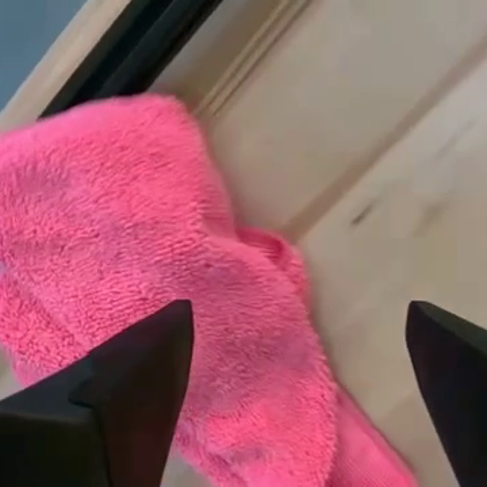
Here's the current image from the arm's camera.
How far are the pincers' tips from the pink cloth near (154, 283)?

8.1cm

